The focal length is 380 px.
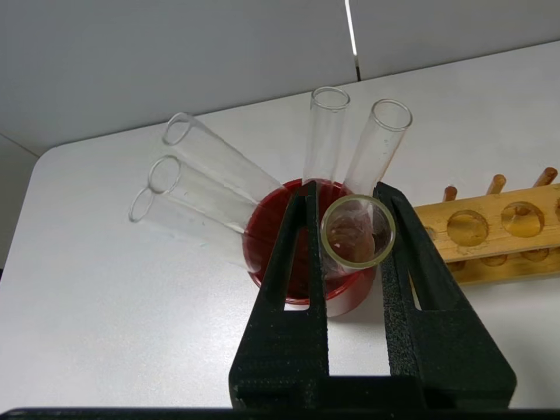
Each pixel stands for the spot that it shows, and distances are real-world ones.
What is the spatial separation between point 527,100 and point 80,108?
0.452 metres

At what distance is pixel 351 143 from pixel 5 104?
0.364 m

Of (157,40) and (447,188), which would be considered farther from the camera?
(157,40)

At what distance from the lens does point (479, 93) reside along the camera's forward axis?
0.339 m

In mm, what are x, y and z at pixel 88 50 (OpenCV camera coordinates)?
(-172, -144, 354)

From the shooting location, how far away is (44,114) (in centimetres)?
43.3

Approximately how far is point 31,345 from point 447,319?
0.413m

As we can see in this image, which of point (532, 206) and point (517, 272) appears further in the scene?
point (517, 272)

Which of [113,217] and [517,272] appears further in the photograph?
[113,217]

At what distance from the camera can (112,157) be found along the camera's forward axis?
447 mm

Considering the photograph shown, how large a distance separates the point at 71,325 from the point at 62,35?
0.261 meters

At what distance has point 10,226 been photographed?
2.289ft

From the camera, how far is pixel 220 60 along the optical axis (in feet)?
1.193

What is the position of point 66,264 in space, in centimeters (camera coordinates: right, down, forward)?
(-21.6, 5.5, 40.2)

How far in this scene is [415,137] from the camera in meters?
0.340

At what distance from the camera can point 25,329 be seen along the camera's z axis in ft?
1.259

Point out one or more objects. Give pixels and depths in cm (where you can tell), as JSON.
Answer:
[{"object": "clear test tube", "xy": [359, 231]}, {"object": "cup", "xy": [262, 233], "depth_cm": 24.9}]

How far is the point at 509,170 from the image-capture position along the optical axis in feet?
0.987
